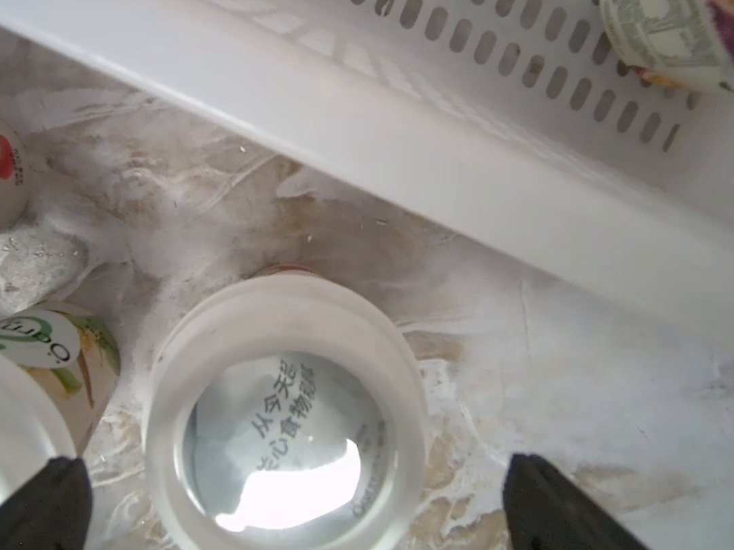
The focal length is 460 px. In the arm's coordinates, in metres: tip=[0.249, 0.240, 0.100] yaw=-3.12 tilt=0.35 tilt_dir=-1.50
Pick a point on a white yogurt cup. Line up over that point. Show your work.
White yogurt cup: pixel (289, 435)
Going straight down, the gripper lands at: (304, 446)
Offset right in the image ≈ -0.003 m
Offset up in the image ≈ 0.002 m
Image right, in the arm's axes = (cos(yaw), sin(yaw)) = (cos(-3.12), sin(-3.12)) = (-1.000, -0.022)
Image up, in the arm's axes = (-sin(yaw), cos(yaw)) = (0.022, -1.000)
Move = offset right · image right + offset up · image up = -0.003 · (-1.000, -0.022) + 0.002 · (0.022, -1.000) = (0.003, -0.002) m
Goal = tip + move = (0.249, 0.240) + (0.003, -0.002) = (0.252, 0.238) m
Distance to move = √(0.003² + (-0.002)²) = 0.004 m
Lined up before moving (within 0.02 m)? 0.004 < 0.02, so yes
